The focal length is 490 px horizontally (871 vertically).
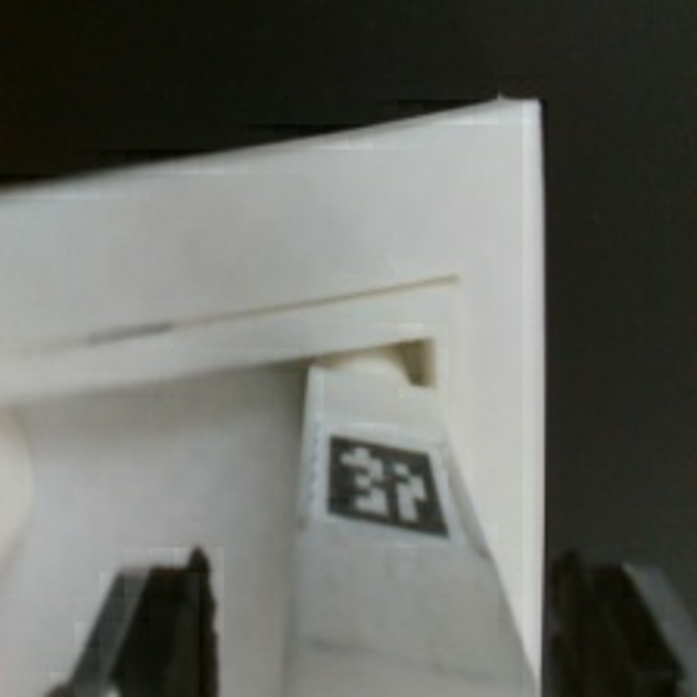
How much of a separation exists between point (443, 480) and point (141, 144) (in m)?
0.100

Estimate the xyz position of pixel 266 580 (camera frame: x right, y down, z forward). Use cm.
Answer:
(-2.8, 4.3, 15.8)

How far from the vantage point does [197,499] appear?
15.3 centimetres

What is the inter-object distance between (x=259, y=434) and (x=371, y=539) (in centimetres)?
7.6

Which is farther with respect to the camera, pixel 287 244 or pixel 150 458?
pixel 150 458

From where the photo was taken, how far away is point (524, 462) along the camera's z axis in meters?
0.126

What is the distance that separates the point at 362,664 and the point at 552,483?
0.362ft

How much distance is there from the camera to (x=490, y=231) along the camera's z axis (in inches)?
4.63

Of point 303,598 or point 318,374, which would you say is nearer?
point 303,598

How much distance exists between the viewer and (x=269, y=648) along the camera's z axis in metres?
0.161

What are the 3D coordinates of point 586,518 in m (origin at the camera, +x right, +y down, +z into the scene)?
(0.075, 0.032, 0.160)

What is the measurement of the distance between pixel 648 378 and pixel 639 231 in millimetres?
27

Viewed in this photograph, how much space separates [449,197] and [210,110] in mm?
69

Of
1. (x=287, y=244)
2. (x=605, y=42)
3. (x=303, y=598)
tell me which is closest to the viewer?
(x=303, y=598)

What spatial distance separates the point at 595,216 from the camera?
14.6 centimetres

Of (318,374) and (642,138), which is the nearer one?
(318,374)

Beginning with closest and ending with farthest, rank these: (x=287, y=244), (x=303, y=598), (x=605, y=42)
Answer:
(x=303, y=598) < (x=287, y=244) < (x=605, y=42)

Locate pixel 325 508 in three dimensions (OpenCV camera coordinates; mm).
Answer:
(-5, 16, 86)

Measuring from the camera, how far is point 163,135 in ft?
0.455

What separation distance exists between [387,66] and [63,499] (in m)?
0.122

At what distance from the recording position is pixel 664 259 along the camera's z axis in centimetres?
14.8

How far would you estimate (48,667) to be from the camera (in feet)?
0.524

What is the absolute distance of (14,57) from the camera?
0.441 feet
